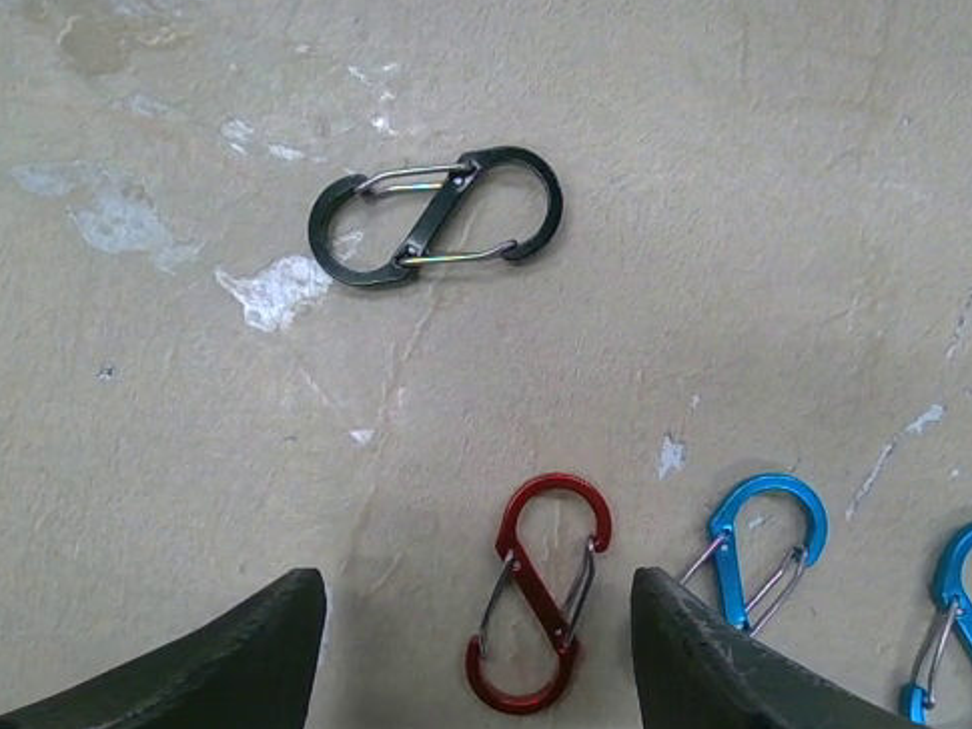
- Length of the red clip at [556, 619], in cm?
- 5.2 cm.
- Range to the red clip at [556, 619], in cm?
- 16.2 cm.
- How wide is the red clip at [556, 619] from the gripper's point of view, in cm?
- 1.9 cm.
- How far back from the lens is the black clip at [471, 167], in cm?
- 15.3 cm.
